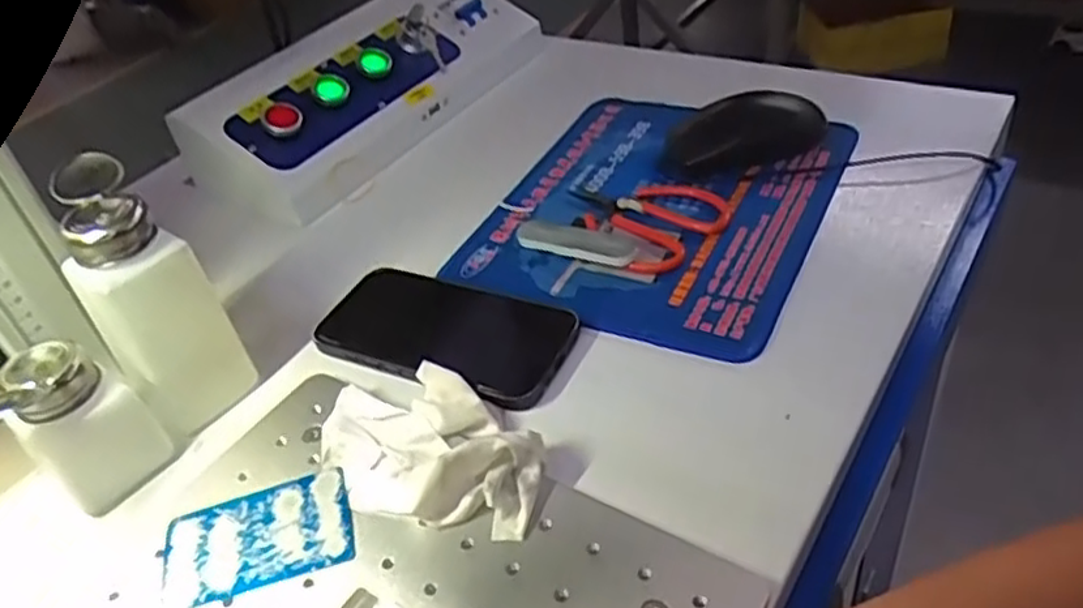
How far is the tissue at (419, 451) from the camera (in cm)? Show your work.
Endpoints: (322, 424), (543, 471)
Real size: about 11.0 cm
Apparent size = sqrt((543 - 322)^2 + (471 - 424)^2) = 226 px
Focal length: about 810 px
Depth = focal length * real size / apparent size = 810 * 11.0 / 226 = 39.4 cm
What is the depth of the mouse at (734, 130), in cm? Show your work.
Endpoints: (660, 159), (826, 117)
Real size: about 12.1 cm
Apparent size = sqrt((826 - 660)^2 + (159 - 117)^2) = 171 px
Depth = focal length * real size / apparent size = 810 * 12.1 / 171 = 57.3 cm
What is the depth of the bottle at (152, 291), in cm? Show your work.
Endpoints: (65, 162), (219, 415)
Real size: about 15.4 cm
Apparent size = sqrt((219 - 65)^2 + (415 - 162)^2) = 296 px
Depth = focal length * real size / apparent size = 810 * 15.4 / 296 = 42.1 cm
